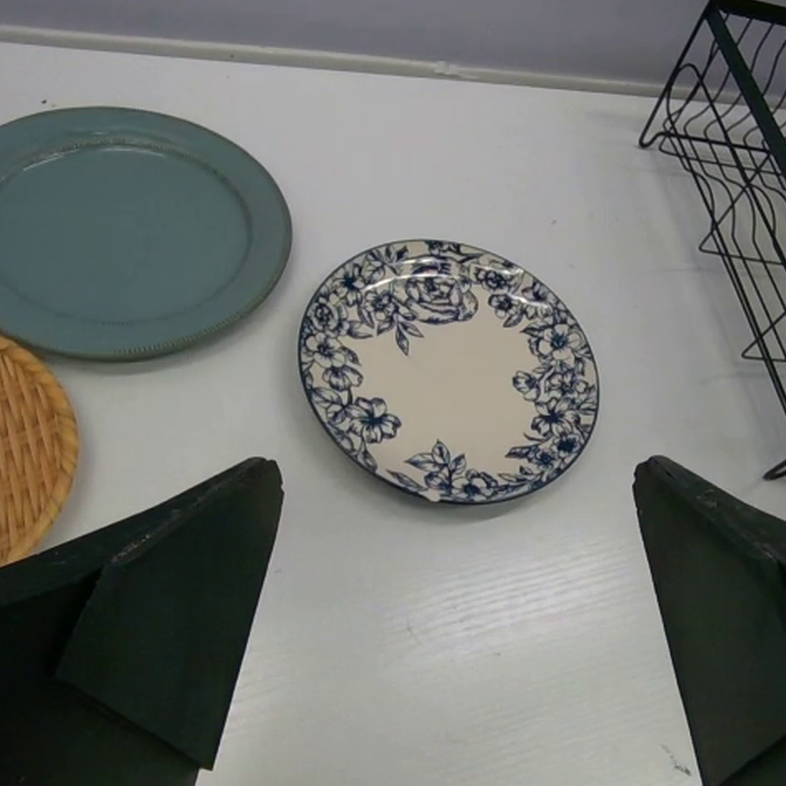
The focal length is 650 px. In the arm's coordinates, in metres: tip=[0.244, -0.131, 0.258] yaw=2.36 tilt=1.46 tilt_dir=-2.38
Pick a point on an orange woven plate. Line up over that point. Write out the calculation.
Orange woven plate: pixel (12, 429)
Spot straight below the gripper: (344, 665)
Gap right in the image ~ -0.195 m
Gap up in the image ~ 0.108 m
Image right, in the arm's axes = (cos(yaw), sin(yaw)) = (cos(2.36), sin(2.36)) = (-0.710, 0.704)
Image up, in the arm's axes = (-sin(yaw), cos(yaw)) = (-0.704, -0.710)
Move = gap right * image right + gap up * image up = -0.195 * (-0.710, 0.704) + 0.108 * (-0.704, -0.710) = (0.062, -0.214) m
New position = tip + move = (0.244, -0.131) + (0.062, -0.214) = (0.306, -0.345) m
Distance to move = sqrt(0.062**2 + (-0.214)**2) = 0.223 m
Lined up before the move (within 0.02 m)? 0.223 >= 0.02, so no
